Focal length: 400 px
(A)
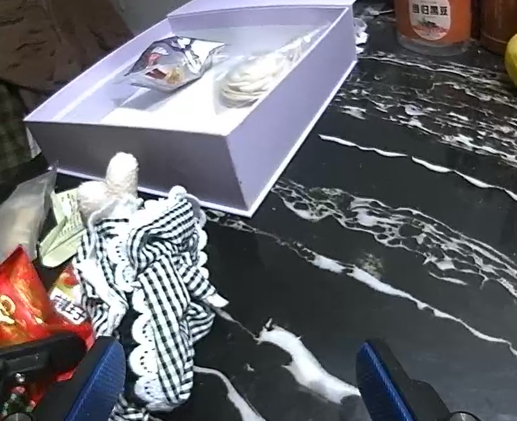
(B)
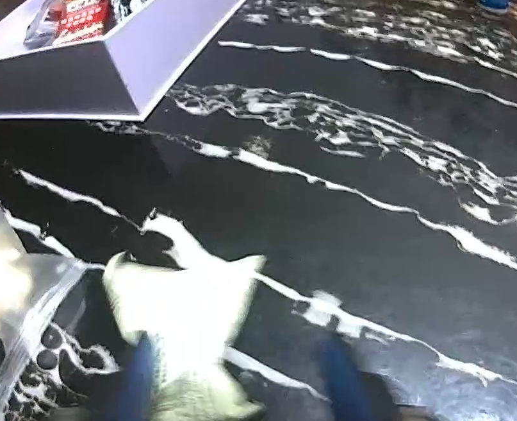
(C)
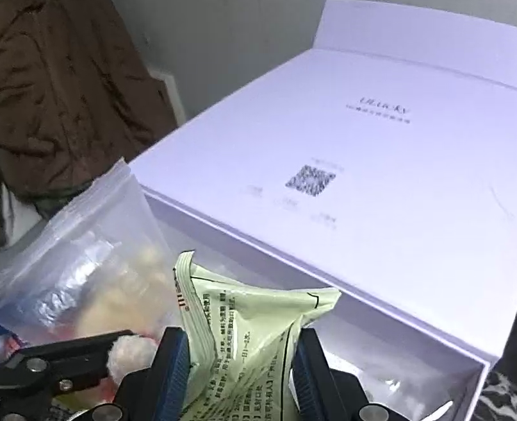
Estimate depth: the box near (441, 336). 12.5 cm
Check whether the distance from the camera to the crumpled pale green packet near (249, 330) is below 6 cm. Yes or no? no
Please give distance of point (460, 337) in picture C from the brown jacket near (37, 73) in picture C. 69.5 cm
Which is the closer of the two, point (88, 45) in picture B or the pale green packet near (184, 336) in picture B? the pale green packet near (184, 336) in picture B
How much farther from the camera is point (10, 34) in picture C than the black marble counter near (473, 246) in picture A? 33.6 cm
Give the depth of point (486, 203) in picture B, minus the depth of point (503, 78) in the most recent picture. -10.2 cm
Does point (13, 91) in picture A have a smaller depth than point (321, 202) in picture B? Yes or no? no
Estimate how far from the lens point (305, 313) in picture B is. 13.5 cm
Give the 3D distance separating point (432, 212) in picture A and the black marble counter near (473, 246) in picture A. 3.3 cm
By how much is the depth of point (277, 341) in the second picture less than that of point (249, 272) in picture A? 7.6 cm
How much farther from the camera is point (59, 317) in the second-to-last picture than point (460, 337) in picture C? 3.0 cm
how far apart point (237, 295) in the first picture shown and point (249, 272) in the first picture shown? 1.5 cm
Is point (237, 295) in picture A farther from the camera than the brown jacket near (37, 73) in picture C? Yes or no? no
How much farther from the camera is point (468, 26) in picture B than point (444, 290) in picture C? 9.8 cm
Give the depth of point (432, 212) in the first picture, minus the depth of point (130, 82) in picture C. -48.8 cm
